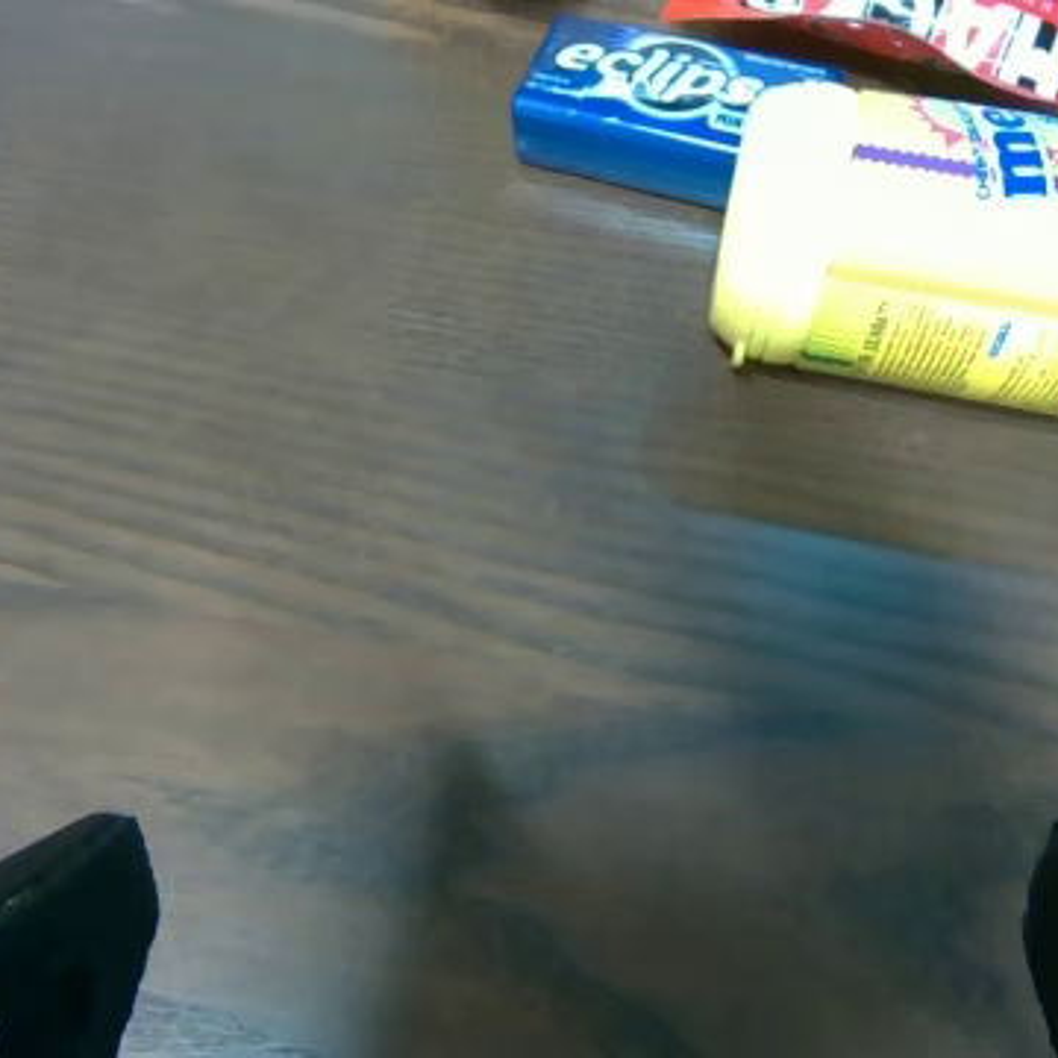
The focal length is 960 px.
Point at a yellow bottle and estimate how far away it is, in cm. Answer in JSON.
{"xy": [977, 251], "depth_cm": 17.4}
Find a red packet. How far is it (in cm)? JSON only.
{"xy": [1009, 42], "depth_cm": 24.6}
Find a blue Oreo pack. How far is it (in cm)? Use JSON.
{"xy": [630, 101], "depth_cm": 23.0}
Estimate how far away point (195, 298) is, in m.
0.23
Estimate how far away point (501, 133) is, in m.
0.26
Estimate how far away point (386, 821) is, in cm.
17.4
